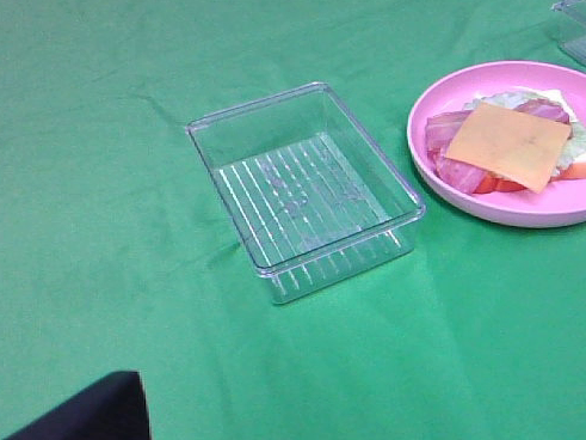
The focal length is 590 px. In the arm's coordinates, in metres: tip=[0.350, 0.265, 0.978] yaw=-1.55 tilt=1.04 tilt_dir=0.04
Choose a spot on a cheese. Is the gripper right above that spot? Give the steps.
Cheese: at (510, 142)
Spot straight below the gripper: below the image
Error right in the image ≈ 0.117 m
Error up in the image ≈ 0.340 m
Image right, in the arm's axes = (cos(yaw), sin(yaw)) = (cos(-1.55), sin(-1.55)) = (0.021, -1.000)
Image up, in the arm's axes = (-sin(yaw), cos(yaw)) = (1.000, 0.021)
Move = error right × image right + error up × image up = 0.117 × (0.021, -1.000) + 0.340 × (1.000, 0.021) = (0.342, -0.110) m
Target = tip + move = (0.350, 0.265) + (0.342, -0.110) = (0.692, 0.155) m
Distance to move = √(0.342² + (-0.110)²) = 0.359 m
Lined up (within 0.02 m)? 0.359 ≥ 0.02, so no
